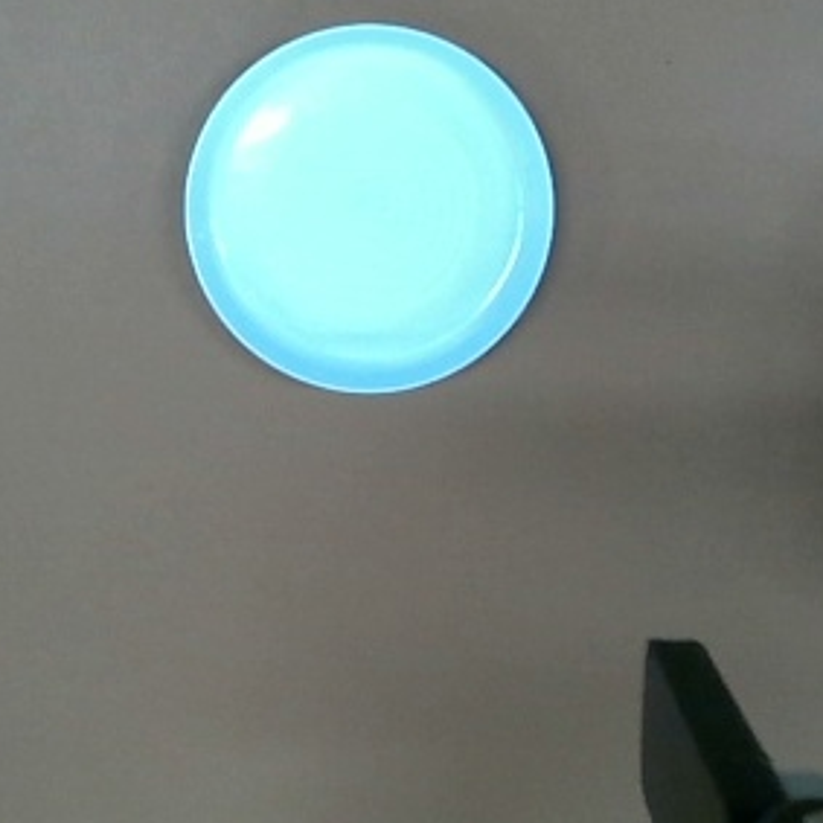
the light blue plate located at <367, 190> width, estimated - 185 mm
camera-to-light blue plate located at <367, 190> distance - 581 mm
